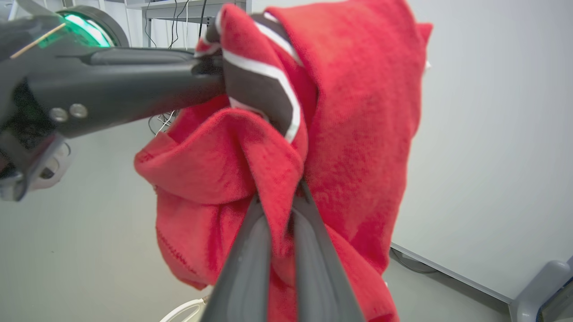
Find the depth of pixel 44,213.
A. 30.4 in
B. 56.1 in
A

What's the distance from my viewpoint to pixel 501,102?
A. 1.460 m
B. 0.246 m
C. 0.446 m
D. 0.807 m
C

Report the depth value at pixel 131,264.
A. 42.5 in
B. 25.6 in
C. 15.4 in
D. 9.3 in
B

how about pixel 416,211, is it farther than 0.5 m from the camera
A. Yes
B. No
A

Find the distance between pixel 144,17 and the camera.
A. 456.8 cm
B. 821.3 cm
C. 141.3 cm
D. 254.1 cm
C

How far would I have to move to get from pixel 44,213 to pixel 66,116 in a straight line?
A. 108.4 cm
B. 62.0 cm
A

